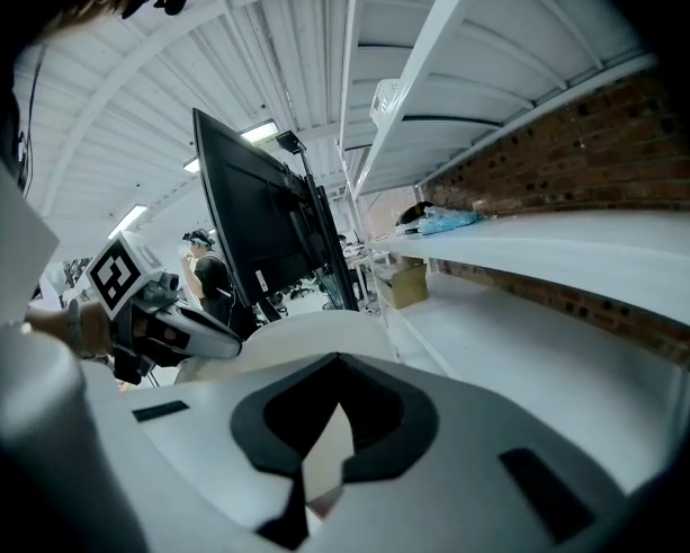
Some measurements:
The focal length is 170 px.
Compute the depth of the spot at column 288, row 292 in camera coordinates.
The distance from the camera to the spot at column 288, row 292 is 4.221 m.
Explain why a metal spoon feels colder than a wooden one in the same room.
Metal conducts heat away from your hand faster than wood does.
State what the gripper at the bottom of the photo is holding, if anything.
Nothing that can be clearly seen.
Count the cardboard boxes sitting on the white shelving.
There is one cardboard box on the shelving.
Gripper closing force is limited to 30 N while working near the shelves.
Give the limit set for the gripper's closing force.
30 N
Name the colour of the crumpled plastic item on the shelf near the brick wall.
The crumpled plastic item is light blue.
